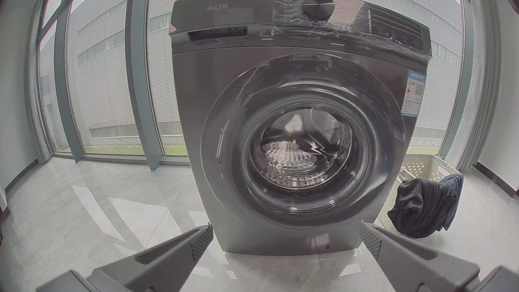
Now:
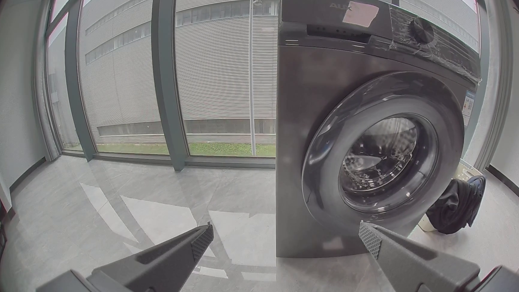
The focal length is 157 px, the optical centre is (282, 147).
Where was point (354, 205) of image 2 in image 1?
[277, 204]
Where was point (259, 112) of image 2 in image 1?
hidden
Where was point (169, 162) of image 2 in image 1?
[146, 162]
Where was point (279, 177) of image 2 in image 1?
[195, 175]
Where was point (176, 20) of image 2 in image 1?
[148, 27]
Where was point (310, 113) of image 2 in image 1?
[203, 111]
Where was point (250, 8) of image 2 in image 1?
hidden
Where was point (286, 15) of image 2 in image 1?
[172, 28]
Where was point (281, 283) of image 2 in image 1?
[223, 277]
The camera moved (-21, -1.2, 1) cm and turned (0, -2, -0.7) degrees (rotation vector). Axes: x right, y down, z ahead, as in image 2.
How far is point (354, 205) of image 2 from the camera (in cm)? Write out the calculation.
In image 1: (277, 204)
Lens distortion: too large to triangulate
Depth ≈ 42.0 cm
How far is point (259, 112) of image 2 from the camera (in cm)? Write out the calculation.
In image 1: hidden, so can't triangulate
Depth ≈ 105.8 cm
